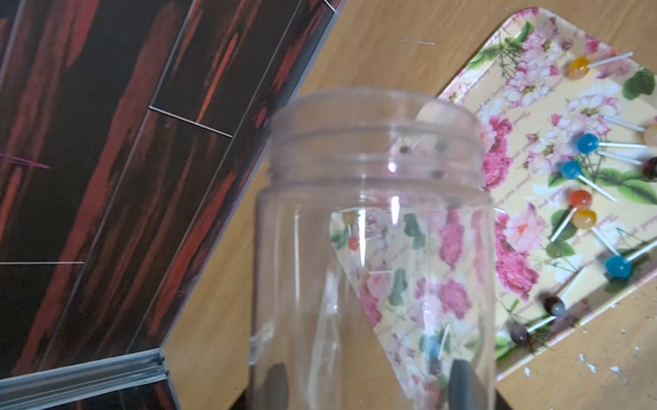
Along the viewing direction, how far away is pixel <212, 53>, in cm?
38.1 cm
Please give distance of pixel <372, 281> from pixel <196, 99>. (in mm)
403 mm
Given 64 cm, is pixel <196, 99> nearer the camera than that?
Yes
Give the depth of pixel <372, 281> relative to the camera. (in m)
0.060 m
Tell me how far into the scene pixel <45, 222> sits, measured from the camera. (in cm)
37.9 cm
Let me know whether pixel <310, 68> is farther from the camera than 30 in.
No
